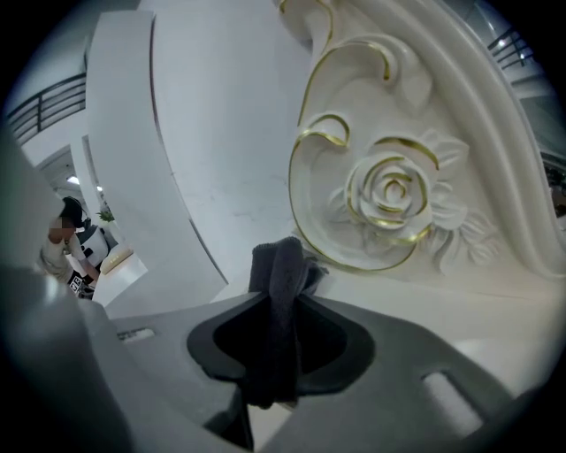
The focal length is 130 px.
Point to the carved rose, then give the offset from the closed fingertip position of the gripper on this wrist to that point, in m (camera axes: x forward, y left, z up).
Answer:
(393,190), offset (-0.042, -0.072, 0.075)

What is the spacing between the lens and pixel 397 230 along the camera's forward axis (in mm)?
73

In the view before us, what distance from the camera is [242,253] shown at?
1.152 ft

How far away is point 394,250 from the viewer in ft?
0.313

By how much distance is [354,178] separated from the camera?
0.268 feet

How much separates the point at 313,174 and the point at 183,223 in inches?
21.87

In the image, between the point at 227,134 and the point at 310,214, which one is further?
the point at 227,134

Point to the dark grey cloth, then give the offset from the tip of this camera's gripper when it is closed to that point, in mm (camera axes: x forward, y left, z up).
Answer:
[281,261], offset (5, -5, 24)

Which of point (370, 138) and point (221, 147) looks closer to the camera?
point (370, 138)

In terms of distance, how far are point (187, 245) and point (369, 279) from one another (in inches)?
24.06

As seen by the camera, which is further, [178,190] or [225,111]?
[178,190]

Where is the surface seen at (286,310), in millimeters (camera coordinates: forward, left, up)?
(96, -2, -65)

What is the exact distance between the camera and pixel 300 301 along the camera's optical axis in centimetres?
9.2

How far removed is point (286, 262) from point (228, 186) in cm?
20.2

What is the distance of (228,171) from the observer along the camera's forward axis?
0.218m

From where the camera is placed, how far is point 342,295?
0.132m

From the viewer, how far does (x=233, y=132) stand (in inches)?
6.65

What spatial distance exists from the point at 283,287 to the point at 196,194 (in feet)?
1.233

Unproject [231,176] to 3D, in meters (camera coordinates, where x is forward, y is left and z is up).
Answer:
(0.222, 0.096, 0.092)
